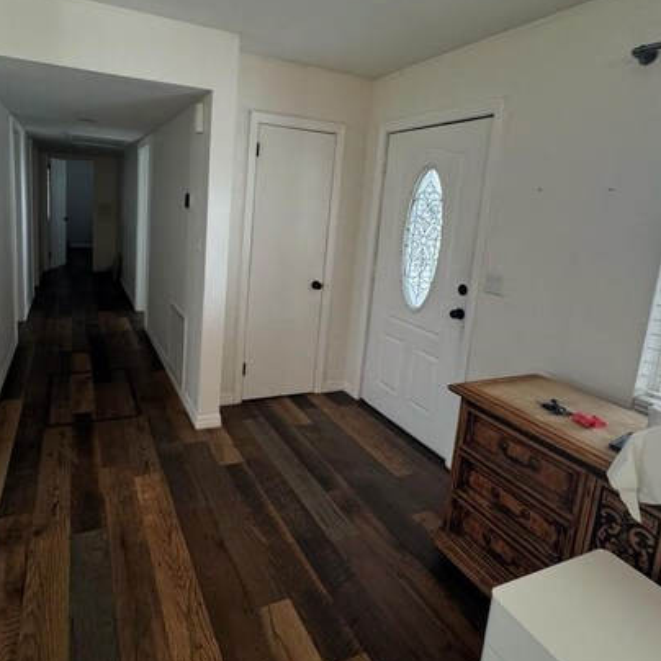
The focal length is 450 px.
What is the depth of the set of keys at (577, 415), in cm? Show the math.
Endpoints: (541, 401), (605, 428)
Physical size ≈ 24.6 cm
Size in the image = √((605 - 541)² + (428 - 401)²) = 69 px
Depth = focal length × physical size / size in the image = 450 × 24.6 / 69 = 160.4 cm
